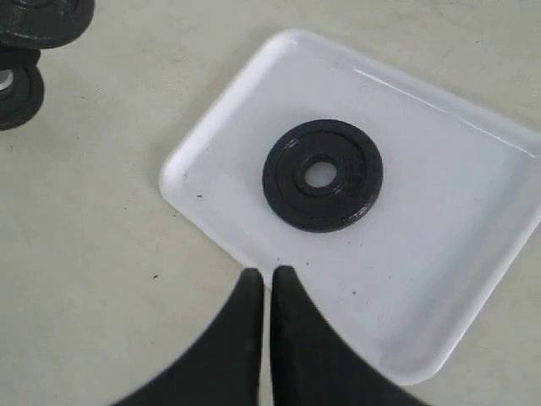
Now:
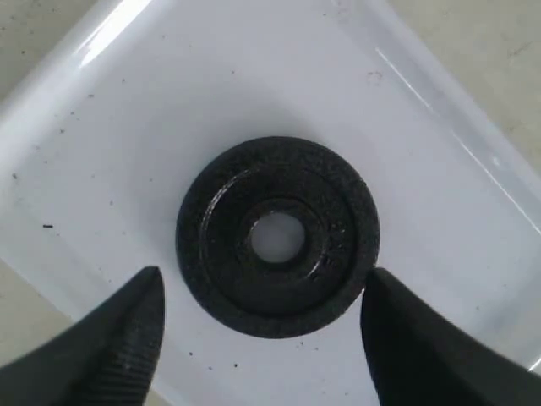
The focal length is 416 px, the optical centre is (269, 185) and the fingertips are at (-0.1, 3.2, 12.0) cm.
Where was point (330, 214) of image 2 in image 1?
[348, 154]
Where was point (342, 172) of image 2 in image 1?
[351, 130]
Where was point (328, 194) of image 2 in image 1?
[345, 144]
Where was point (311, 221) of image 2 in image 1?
[337, 159]
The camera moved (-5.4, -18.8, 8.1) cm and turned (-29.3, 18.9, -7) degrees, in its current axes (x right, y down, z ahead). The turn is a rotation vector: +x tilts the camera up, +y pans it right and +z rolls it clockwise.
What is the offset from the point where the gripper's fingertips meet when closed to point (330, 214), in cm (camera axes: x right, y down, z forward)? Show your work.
Same point in image 1: (348, 154)
Lens distortion: small
With the camera's turn undone = (348, 154) rotated by (29.3, -18.9, 7) degrees = (227, -87)
Shift in y = -87 − 214 = -301 px
Pixels from centre = -87 − 185 = -272 px
Depth = (focal length × move down − pixels from centre × move ahead) / shift = (416 × (-18.8) − (-272) × 8.1) / (-301) = (-7820.8 − (-2203.2)) / (-301) = -5617.6 / (-301) = 18.7 cm
Right of the camera = (x − centre x) × depth / focal length = (330 − 269) × 18.7 / 416 = 2.7 cm
Down from the camera = (y − centre y) × depth / focal length = (214 − 185) × 18.7 / 416 = 1.3 cm
From the fingertips = (right, down, depth) − fingertips = (2.7, 1.3, 18.7) − (-0.1, 3.2, 12.0) = (2.8, -1.9, 6.7) cm
Would closing now pinch that exact spot? no
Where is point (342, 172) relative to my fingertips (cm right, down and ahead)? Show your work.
Same point in image 1: (351, 130)
Lens distortion: small
With the camera's turn undone = (351, 130) rotated by (29.3, -18.9, 7) degrees = (235, -120)
Shift in y = -120 − 172 = -292 px
Pixels from centre = -120 − 185 = -305 px
Depth = (focal length × move down − pixels from centre × move ahead) / shift = (416 × (-18.8) − (-305) × 8.1) / (-292) = (-7820.8 − (-2470.5)) / (-292) = -5350.3 / (-292) = 18.3 cm
Right of the camera = (x − centre x) × depth / focal length = (342 − 269) × 18.3 / 416 = 3.2 cm
Down from the camera = (y − centre y) × depth / focal length = (172 − 185) × 18.3 / 416 = -0.6 cm
From the fingertips = (right, down, depth) − fingertips = (3.2, -0.6, 18.3) − (-0.1, 3.2, 12.0) = (3.3, -3.8, 6.3) cm
Would closing now pinch that exact spot? no
